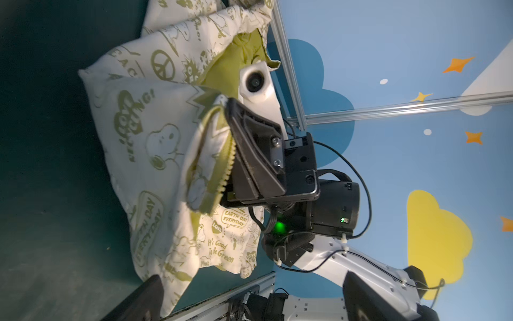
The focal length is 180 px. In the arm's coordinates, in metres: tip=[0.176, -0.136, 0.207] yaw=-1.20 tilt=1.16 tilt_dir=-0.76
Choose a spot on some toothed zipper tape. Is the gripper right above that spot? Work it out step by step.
Toothed zipper tape: at (227, 171)
Spot straight below the gripper: (69, 227)
Error right in the image ≈ 0.008 m
Error up in the image ≈ 0.053 m
Image right, in the arm's axes = (cos(yaw), sin(yaw)) = (cos(-1.20), sin(-1.20)) = (0.362, -0.932)
Image up, in the arm's axes = (-sin(yaw), cos(yaw)) = (0.932, 0.362)
Move = error right * image right + error up * image up = 0.008 * (0.362, -0.932) + 0.053 * (0.932, 0.362) = (0.052, 0.012) m
Target = tip + move = (0.176, -0.136) + (0.052, 0.012) = (0.228, -0.124) m
Length of the move = sqrt(0.052^2 + 0.012^2) = 0.053 m
Lined up (within 0.02 m)? 0.053 >= 0.02, so no
